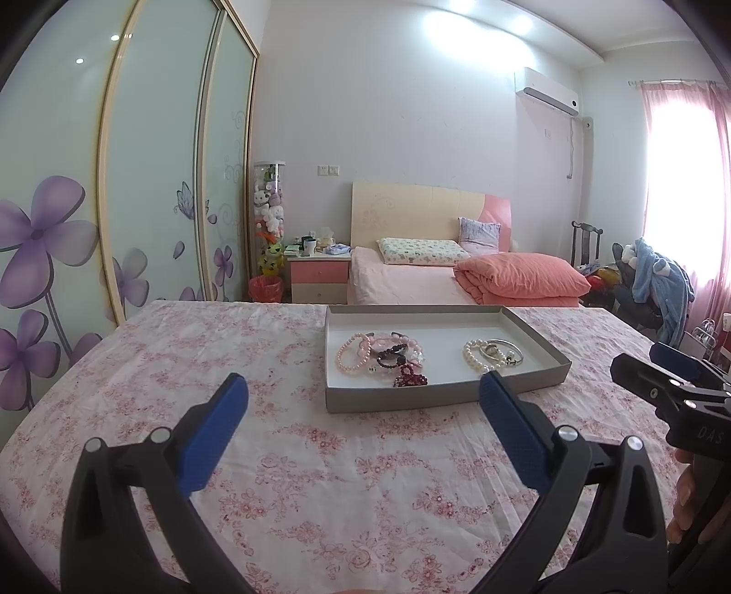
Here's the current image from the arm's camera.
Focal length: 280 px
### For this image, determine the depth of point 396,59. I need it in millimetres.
Around 1807 millimetres

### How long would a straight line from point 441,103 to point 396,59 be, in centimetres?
Around 59.1 centimetres

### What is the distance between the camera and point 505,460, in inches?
Around 8.4 inches

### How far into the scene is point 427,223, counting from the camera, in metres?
Around 2.309 metres

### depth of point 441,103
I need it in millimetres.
Around 2001 millimetres

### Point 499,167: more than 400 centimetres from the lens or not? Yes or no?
No

